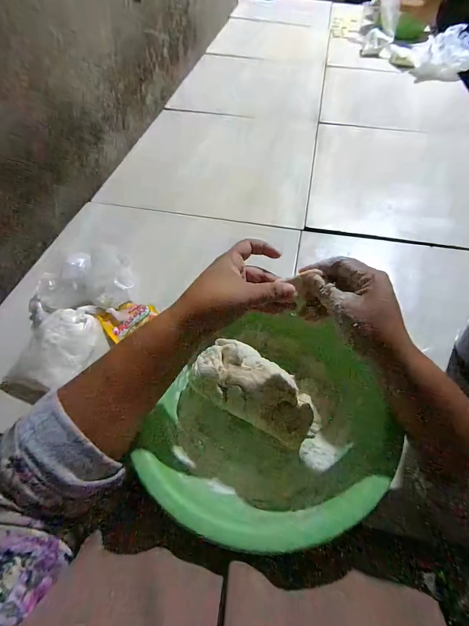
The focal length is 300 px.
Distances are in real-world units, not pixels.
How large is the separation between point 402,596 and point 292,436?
16.0 centimetres

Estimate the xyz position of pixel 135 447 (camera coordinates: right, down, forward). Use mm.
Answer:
(-98, 133, 294)

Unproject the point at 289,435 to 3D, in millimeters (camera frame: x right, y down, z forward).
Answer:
(66, 147, 359)

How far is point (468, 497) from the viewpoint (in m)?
0.27

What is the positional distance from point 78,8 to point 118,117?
1.105ft

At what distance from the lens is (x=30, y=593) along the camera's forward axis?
0.711ft

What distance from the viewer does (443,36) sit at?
1107 mm

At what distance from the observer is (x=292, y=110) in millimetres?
951

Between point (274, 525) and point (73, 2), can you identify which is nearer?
point (274, 525)

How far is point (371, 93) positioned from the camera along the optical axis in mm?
1041

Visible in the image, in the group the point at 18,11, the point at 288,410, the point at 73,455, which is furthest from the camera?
the point at 18,11

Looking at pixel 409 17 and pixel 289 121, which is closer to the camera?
pixel 289 121

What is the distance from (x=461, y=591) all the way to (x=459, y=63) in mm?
1596

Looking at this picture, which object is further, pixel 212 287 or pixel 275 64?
pixel 275 64

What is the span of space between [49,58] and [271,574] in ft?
4.42

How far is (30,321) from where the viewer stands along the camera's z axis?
489 mm

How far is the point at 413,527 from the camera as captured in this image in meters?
0.29

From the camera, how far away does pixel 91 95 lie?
3.624 ft

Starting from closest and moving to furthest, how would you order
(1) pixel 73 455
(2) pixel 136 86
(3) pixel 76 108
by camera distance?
(1) pixel 73 455
(3) pixel 76 108
(2) pixel 136 86

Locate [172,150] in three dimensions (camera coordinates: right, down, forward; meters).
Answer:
(-0.187, -0.490, 0.902)

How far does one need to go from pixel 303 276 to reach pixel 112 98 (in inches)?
53.94

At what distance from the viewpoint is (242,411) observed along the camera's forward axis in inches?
14.45

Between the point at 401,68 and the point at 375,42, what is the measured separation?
0.18m
